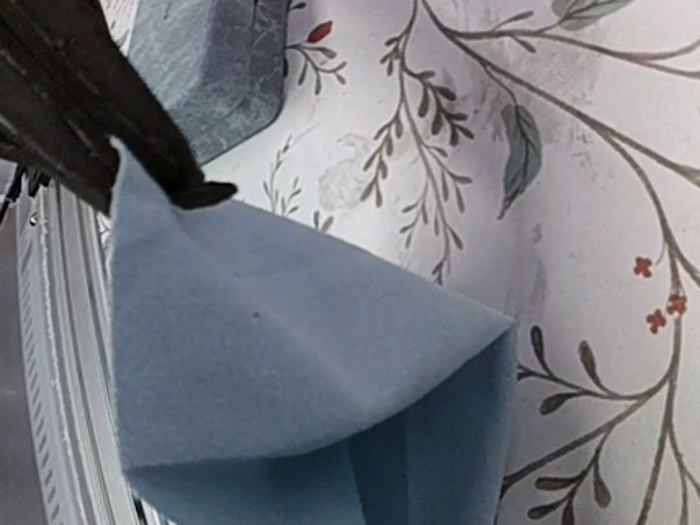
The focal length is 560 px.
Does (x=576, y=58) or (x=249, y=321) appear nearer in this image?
(x=249, y=321)

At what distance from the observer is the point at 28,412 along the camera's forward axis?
0.305 metres

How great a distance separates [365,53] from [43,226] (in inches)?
11.06

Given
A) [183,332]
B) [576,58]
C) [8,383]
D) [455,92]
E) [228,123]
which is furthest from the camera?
[8,383]

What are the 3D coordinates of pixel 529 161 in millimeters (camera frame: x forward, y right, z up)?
(116, 39, 22)

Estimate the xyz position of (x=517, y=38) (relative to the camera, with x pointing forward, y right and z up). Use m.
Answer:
(0.124, 0.040, 0.055)

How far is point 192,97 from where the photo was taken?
16.1 cm

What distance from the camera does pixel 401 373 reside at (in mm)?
81

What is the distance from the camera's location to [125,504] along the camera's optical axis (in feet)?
0.672

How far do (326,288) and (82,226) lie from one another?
10.17 inches

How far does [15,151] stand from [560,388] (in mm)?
111

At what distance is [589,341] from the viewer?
9.9 cm

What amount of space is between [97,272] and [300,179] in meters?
0.150

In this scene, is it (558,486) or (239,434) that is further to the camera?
(558,486)

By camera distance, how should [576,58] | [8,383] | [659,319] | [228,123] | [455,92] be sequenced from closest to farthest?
[659,319]
[576,58]
[455,92]
[228,123]
[8,383]

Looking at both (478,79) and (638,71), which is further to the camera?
(478,79)

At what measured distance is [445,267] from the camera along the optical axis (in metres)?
0.125

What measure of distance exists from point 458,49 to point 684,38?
0.058 metres

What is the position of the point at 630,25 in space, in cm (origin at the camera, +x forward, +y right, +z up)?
(10.4, 6.1, 5.3)

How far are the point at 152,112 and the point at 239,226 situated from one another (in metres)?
0.021

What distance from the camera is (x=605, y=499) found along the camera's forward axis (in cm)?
8.9

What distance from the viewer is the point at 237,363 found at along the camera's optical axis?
0.063 m

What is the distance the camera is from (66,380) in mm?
268
